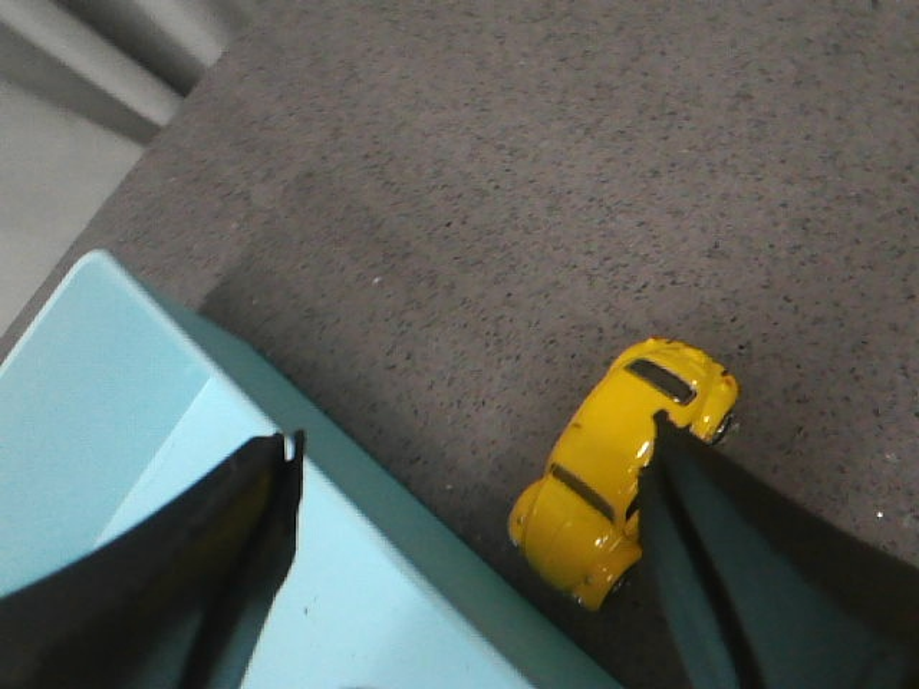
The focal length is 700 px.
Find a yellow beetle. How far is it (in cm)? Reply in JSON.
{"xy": [572, 524], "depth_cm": 24.9}
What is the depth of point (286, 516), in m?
0.105
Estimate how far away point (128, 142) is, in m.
0.515
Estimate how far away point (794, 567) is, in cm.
7.2
